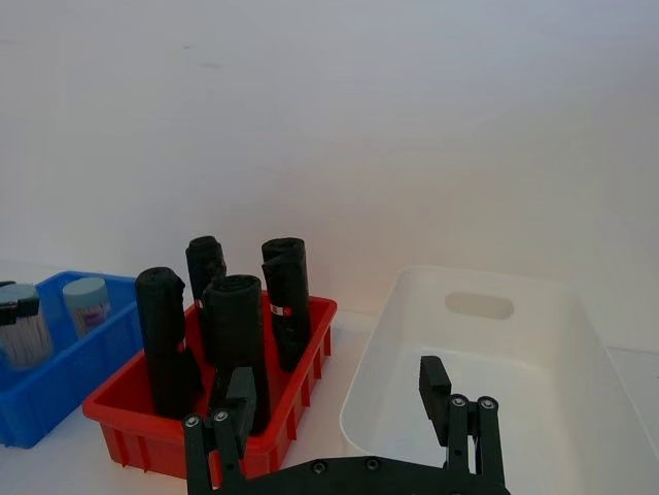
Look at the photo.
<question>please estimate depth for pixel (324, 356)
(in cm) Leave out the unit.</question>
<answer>51.6</answer>
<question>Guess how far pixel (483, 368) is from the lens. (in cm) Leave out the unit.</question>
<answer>48.2</answer>
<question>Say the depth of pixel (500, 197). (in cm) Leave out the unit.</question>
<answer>50.1</answer>
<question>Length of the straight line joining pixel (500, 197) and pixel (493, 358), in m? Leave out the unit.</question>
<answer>0.198</answer>
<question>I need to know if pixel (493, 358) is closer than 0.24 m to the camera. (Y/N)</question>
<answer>N</answer>
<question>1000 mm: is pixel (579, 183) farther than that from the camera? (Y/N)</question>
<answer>N</answer>
